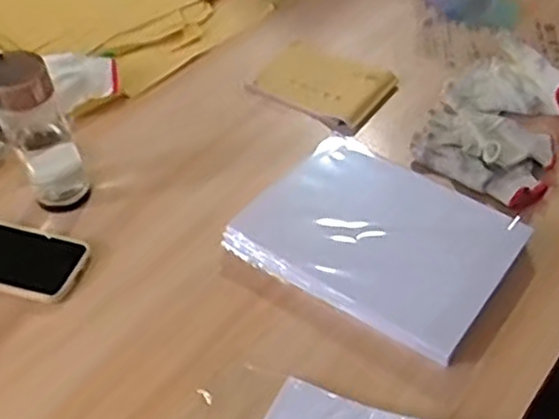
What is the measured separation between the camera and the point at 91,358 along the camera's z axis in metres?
0.75

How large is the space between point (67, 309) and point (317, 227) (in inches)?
11.12

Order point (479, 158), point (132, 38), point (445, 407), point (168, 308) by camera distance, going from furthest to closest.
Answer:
1. point (132, 38)
2. point (479, 158)
3. point (168, 308)
4. point (445, 407)

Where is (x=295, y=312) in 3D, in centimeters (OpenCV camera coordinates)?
(1.8, 11.1, 75.3)

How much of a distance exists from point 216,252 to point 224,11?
1.586 feet

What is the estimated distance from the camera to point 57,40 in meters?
1.10

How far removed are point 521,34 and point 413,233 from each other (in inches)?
22.14

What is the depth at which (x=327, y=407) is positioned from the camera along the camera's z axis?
664mm

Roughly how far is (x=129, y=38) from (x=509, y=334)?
2.383 feet

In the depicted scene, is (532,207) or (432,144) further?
(432,144)

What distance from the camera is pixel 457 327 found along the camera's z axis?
0.71 meters

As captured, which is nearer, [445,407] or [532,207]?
[445,407]

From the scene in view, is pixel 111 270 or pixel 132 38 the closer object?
pixel 111 270

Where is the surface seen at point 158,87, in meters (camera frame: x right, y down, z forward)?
(-0.169, -0.174, 1.044)

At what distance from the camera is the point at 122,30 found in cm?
112.2

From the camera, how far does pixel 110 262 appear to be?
818 millimetres

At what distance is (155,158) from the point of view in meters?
0.94

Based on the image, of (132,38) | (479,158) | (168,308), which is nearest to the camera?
(168,308)

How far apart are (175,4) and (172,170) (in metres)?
0.36

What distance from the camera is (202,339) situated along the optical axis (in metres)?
0.75

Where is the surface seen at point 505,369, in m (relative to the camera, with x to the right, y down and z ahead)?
(0.238, 0.170, 0.707)

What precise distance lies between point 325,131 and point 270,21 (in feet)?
1.05

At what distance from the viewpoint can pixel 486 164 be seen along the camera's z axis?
0.89 m
